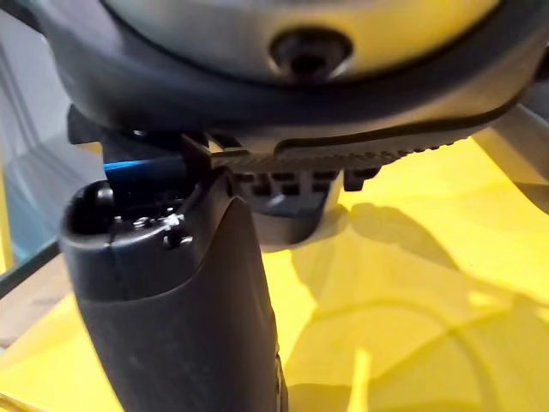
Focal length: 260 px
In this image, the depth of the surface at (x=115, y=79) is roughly 4.9 centimeters.
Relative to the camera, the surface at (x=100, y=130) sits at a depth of 6.2 centimeters.
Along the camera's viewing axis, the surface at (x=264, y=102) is 5.2 centimeters out.
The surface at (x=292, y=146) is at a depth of 6.7 centimeters.
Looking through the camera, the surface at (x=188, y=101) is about 5.2 centimeters away.
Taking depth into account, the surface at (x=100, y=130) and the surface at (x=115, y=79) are 1.9 centimeters apart.
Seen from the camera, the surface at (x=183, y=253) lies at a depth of 5.0 centimeters.
